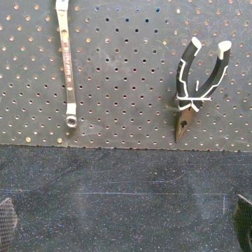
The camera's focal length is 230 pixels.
In the image from the wrist camera, what shift lines the gripper up on the wrench @ (66, 63)?
A: left by 85 mm, up by 14 mm
B: right by 85 mm, up by 14 mm
Answer: A
What is the distance between the camera and the wrench @ (66, 63)?
A: 304 mm
B: 1460 mm
C: 666 mm
D: 139 mm
Answer: A
